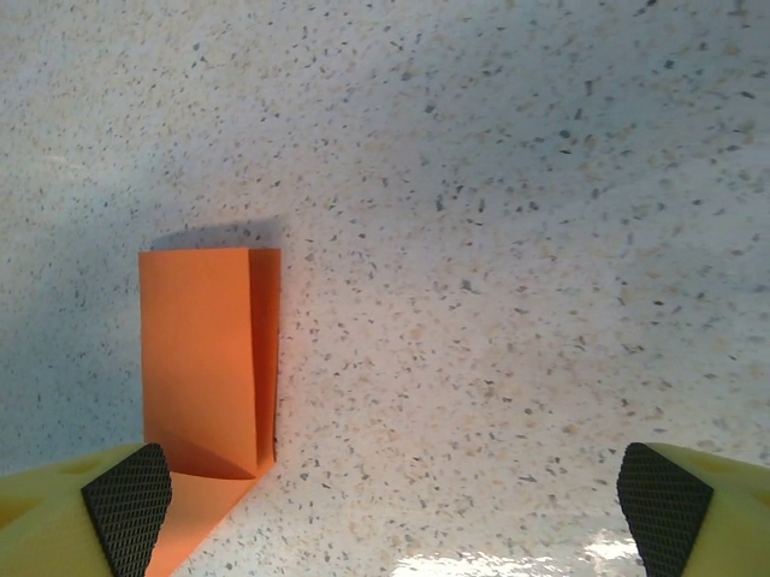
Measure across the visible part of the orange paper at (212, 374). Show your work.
Real span ≈ 12.5 cm
Edge pixels: (209, 249), (216, 526)
Apparent span = √((216 - 209)² + (526 - 249)²) = 277 px
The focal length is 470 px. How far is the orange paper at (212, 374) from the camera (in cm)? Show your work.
Distance from the camera = focal length · real span / apparent span = 470 · 12.5 / 277 = 21.2 cm
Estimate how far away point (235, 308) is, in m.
0.20
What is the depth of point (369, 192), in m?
0.19
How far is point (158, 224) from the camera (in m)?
0.26
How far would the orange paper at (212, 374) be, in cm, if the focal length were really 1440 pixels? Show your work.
Distance from the camera = focal length · real span / apparent span = 1440 · 12.5 / 277 = 65.0 cm
